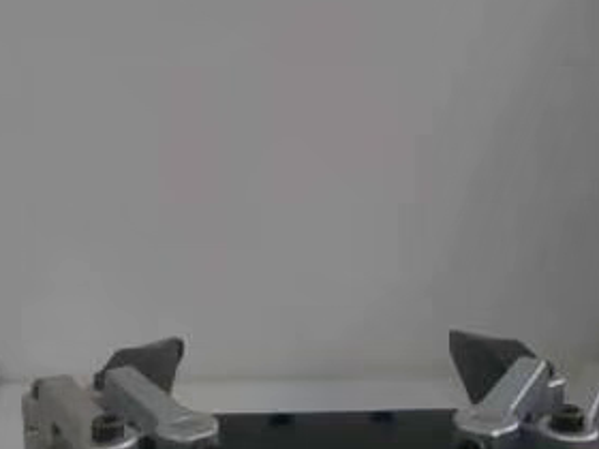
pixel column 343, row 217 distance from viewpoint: 62 cm
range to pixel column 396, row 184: 63 cm
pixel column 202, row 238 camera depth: 61 cm
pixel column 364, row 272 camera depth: 63 cm
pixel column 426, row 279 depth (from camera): 64 cm
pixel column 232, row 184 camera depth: 61 cm
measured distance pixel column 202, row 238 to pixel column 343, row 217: 12 cm
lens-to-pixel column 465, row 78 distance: 63 cm
